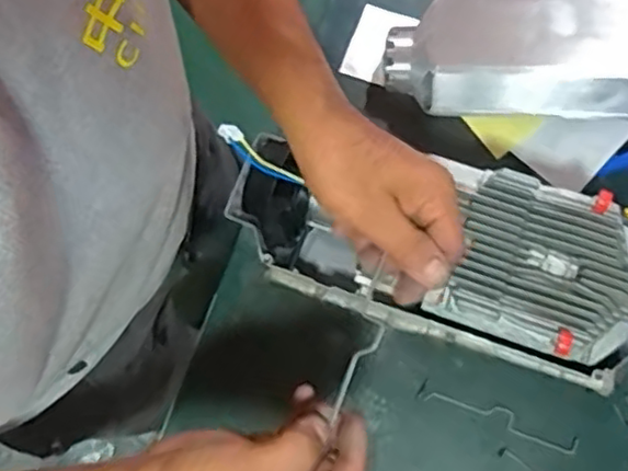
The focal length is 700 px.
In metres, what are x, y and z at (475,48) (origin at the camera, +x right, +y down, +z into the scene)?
(0.163, -0.187, 0.673)

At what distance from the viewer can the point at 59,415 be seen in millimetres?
590

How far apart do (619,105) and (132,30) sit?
1.684ft

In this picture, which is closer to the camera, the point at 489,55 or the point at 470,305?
the point at 470,305

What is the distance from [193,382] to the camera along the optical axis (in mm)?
732

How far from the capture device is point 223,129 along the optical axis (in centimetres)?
57.8

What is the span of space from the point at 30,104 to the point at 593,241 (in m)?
0.416

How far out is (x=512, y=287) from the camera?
53.6 cm

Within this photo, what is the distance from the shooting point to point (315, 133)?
0.415 meters

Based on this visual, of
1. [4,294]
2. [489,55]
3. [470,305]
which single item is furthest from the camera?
[489,55]

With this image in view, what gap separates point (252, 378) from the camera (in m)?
0.720

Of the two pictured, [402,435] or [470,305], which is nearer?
[470,305]

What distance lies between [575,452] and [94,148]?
1.751 ft

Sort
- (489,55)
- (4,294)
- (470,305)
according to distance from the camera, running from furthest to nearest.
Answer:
(489,55)
(470,305)
(4,294)

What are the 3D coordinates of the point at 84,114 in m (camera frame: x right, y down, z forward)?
(-0.094, -0.051, 0.302)

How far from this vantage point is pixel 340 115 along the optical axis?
0.412 m

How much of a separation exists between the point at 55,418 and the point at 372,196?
0.335 meters

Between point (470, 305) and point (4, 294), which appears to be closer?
point (4, 294)

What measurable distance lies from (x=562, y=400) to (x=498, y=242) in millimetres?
214

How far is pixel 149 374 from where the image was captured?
69.3cm

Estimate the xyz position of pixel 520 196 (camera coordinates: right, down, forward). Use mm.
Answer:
(166, -31, 542)

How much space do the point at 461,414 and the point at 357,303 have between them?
0.149 meters

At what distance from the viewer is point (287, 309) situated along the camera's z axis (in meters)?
0.719
